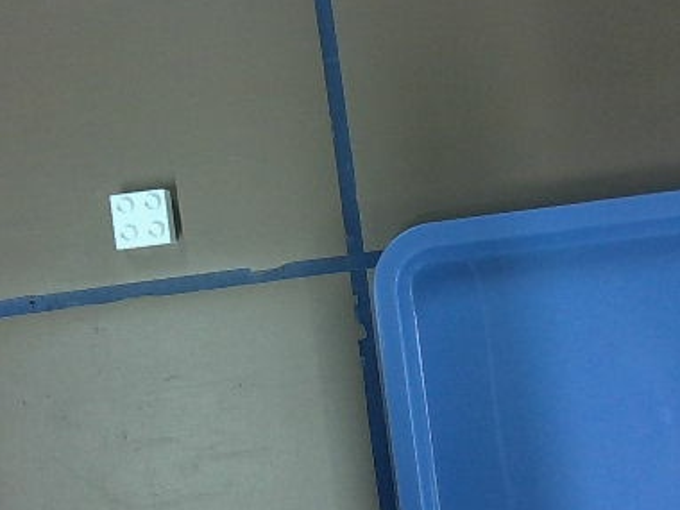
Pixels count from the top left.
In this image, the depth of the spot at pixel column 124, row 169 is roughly 49.6 cm.
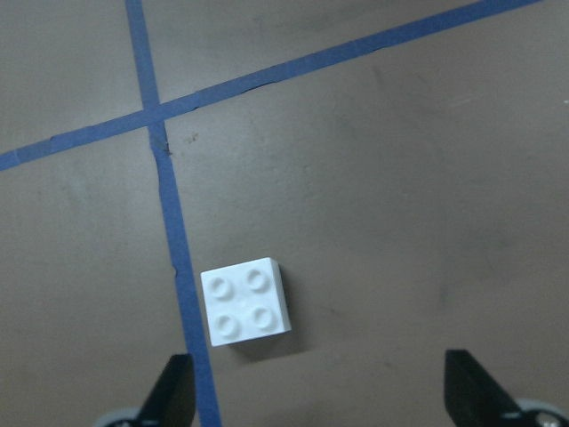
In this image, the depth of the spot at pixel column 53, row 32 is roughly 25.0 cm.
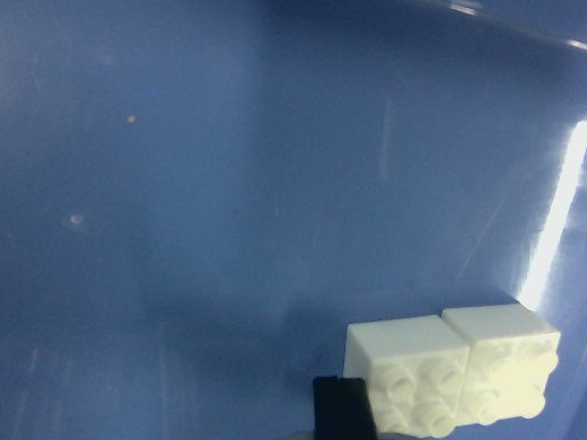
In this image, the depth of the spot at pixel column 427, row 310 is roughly 17.4 cm.
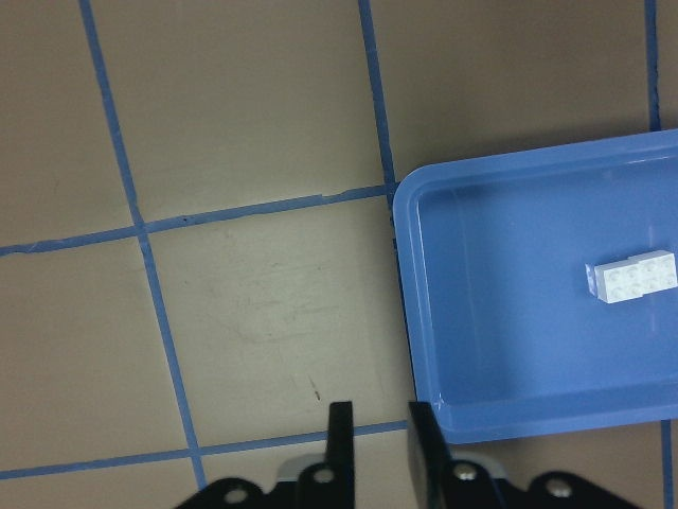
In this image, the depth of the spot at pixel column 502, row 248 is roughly 46.1 cm.
